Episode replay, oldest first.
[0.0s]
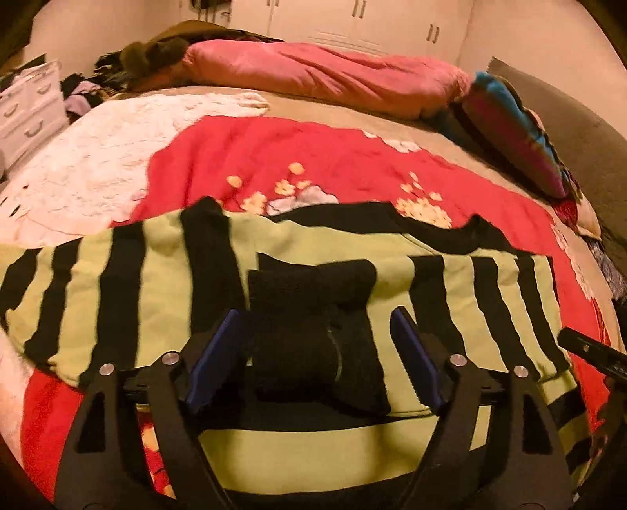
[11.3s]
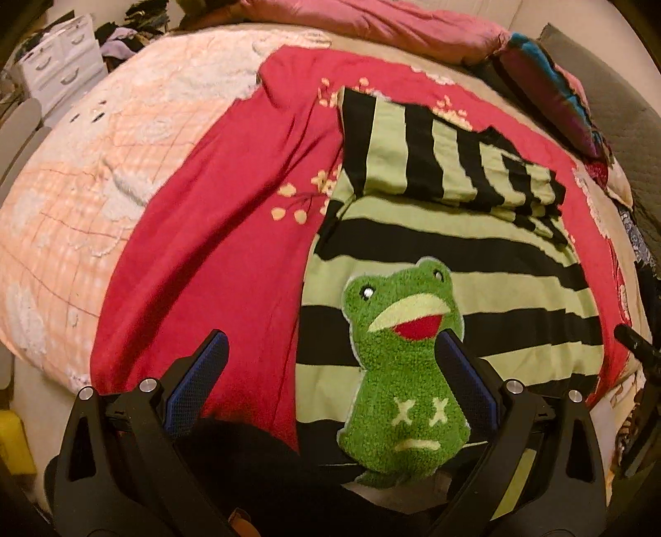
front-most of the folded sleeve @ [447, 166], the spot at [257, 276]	the spot at [257, 276]
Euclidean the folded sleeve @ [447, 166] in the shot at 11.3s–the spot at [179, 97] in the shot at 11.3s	43.0 cm
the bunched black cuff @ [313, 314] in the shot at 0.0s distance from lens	13.7 cm
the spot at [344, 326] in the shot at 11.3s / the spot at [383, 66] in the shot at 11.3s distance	52.2 cm
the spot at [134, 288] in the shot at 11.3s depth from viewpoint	16.0 cm
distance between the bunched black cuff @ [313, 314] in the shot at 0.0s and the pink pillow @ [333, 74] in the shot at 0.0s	65.1 cm
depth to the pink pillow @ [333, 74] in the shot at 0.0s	53.1 cm
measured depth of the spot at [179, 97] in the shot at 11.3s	30.6 cm
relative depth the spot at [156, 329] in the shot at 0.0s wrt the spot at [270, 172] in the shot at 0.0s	-14.1 cm
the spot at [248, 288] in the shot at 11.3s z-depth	18.3 cm
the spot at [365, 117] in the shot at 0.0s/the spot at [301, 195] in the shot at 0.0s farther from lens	the spot at [365, 117] in the shot at 0.0s
